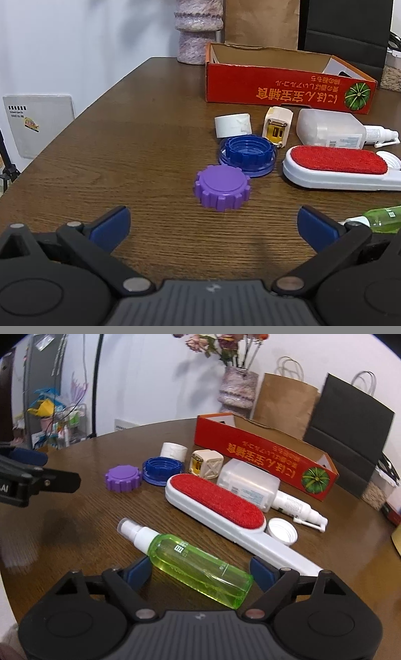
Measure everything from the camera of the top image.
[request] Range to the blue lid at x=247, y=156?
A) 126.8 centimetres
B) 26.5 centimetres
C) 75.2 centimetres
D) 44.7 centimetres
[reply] B)
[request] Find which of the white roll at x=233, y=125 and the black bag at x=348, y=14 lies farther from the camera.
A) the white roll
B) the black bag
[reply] B)
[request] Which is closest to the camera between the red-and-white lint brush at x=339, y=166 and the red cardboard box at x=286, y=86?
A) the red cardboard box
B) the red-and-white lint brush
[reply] B)
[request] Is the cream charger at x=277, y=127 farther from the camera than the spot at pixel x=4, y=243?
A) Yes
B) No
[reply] A)
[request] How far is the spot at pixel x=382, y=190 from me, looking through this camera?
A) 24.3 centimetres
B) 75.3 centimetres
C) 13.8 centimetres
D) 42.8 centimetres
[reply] A)
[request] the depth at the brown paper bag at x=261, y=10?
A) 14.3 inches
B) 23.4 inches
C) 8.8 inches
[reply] B)
